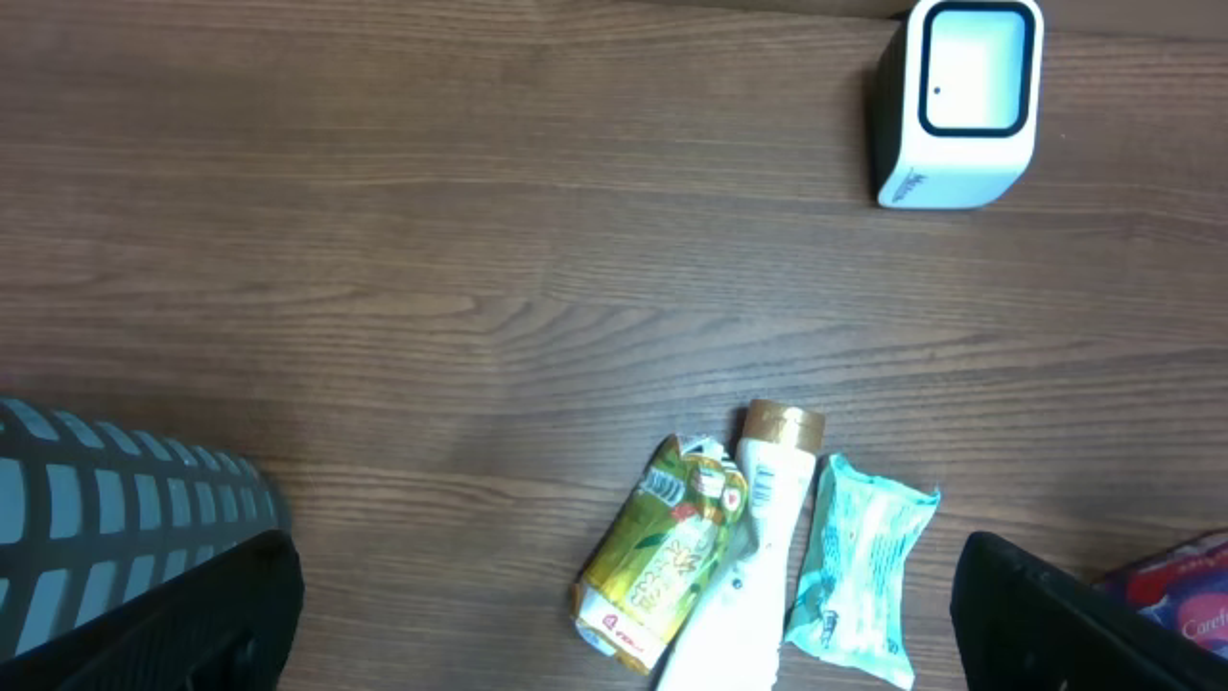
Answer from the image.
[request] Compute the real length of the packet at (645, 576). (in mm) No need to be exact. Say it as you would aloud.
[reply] One hundred thirty-six millimetres.
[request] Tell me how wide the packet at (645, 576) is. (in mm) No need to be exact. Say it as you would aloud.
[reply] Sixty-five millimetres.
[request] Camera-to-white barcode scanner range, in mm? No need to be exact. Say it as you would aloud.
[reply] Four hundred one millimetres.
